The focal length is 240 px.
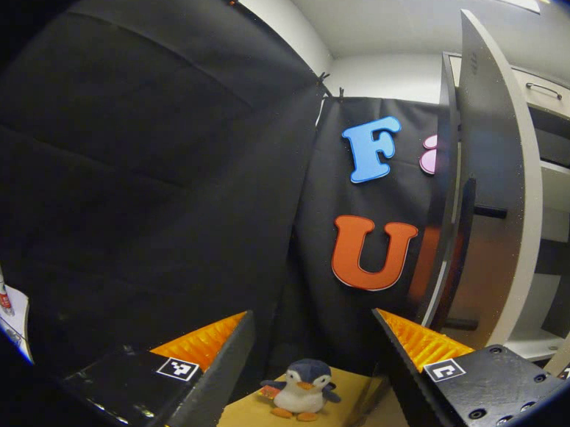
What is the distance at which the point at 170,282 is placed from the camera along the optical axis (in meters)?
0.56

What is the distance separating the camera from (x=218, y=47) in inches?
21.82

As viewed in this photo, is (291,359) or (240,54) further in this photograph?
(291,359)

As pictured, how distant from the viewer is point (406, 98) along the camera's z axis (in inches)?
39.59

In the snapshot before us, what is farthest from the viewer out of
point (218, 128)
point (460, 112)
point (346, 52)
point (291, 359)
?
point (346, 52)

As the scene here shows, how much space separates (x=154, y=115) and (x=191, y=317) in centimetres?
64.3

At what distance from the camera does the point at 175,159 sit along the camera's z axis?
0.55 meters

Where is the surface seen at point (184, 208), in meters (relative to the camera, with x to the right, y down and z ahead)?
(-0.271, -0.015, 0.591)

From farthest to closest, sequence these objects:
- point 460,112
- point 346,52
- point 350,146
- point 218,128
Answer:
point 346,52
point 350,146
point 218,128
point 460,112

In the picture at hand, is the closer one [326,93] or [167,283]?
[167,283]

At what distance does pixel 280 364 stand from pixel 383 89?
197.9 cm

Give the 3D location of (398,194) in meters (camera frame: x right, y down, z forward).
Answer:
(0.460, -0.089, 0.876)

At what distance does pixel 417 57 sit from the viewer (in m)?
1.26

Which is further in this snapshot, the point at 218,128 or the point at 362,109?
the point at 362,109

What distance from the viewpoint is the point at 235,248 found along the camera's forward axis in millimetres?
737

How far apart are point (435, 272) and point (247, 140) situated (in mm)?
676

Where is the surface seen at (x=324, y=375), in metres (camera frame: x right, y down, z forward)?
(0.077, 0.434, 0.422)

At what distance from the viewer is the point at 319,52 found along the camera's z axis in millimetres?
1499

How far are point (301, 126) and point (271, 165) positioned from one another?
11.06 inches

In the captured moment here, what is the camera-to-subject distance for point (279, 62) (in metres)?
0.79

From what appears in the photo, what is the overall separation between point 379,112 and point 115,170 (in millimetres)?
1114

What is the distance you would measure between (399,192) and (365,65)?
1.42 m

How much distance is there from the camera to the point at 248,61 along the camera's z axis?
2.187 feet
